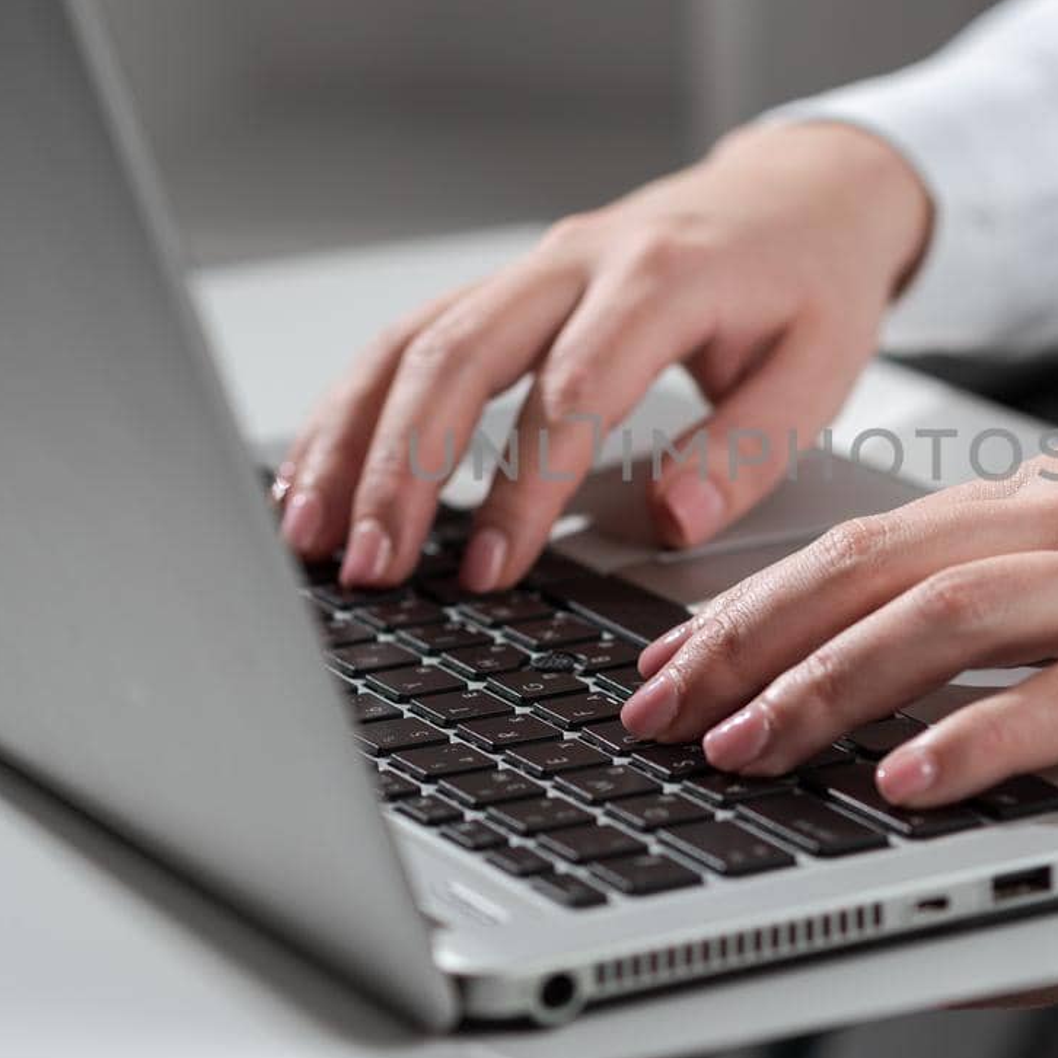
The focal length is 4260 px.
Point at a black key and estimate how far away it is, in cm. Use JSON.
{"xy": [885, 812], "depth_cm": 68.2}
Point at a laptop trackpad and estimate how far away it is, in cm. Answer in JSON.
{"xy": [738, 545], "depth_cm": 85.7}
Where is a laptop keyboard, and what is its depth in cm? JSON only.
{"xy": [564, 754], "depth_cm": 71.3}
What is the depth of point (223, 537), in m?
0.611
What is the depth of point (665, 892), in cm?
65.2
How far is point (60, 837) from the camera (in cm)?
71.8
